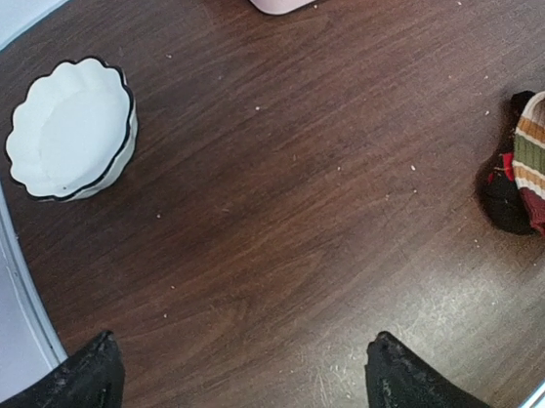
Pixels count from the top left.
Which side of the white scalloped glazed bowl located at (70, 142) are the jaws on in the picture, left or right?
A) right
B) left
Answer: A
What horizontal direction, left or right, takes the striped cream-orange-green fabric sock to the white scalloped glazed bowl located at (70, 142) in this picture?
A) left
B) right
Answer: A
